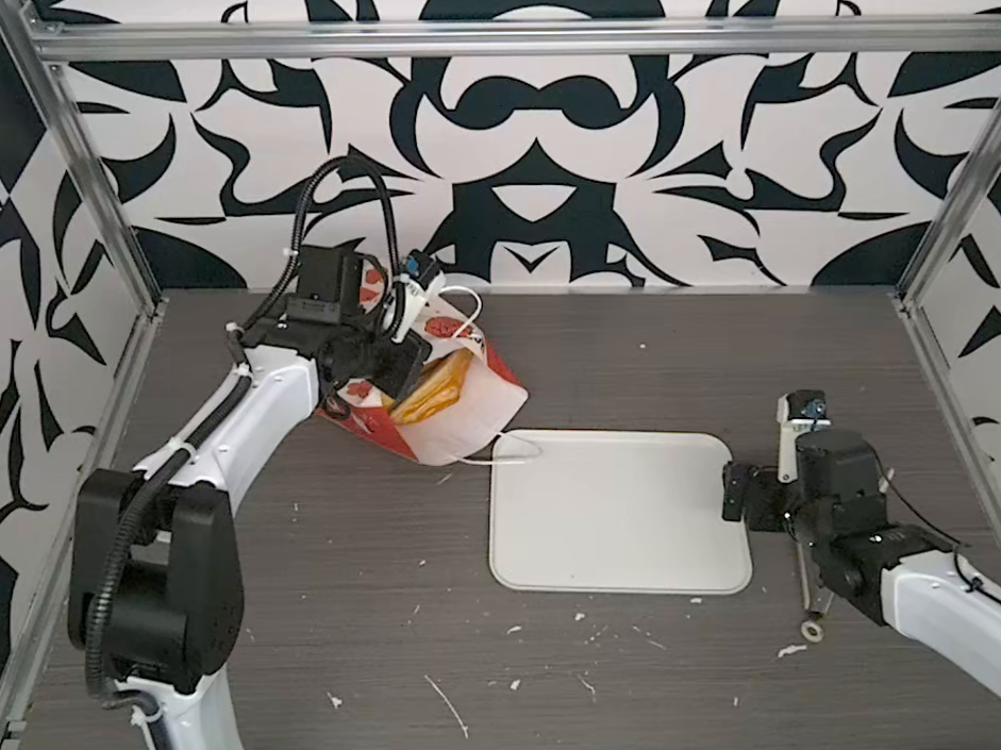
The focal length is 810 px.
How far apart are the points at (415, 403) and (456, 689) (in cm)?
34.8
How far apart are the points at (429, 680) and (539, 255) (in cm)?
63.9
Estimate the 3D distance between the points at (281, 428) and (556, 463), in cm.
47.9
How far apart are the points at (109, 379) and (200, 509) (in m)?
0.81
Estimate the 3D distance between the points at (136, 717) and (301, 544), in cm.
43.9
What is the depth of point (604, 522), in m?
0.98
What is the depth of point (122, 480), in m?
0.51
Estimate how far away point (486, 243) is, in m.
1.21
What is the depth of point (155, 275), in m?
1.25
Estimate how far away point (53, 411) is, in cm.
103.0
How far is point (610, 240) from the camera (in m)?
1.21
